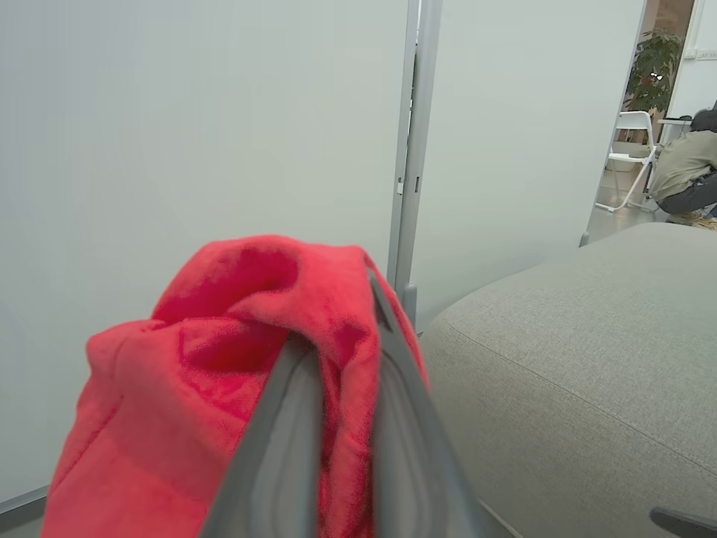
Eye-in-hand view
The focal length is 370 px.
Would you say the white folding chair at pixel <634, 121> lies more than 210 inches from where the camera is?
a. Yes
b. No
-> b
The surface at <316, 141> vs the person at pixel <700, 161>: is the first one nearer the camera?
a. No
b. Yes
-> b
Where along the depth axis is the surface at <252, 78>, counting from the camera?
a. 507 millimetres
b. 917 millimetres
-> a
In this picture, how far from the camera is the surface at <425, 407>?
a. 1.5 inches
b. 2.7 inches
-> b
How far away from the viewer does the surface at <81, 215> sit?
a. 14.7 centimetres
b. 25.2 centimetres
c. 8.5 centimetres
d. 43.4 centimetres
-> d
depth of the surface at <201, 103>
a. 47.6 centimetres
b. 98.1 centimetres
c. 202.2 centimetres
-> a
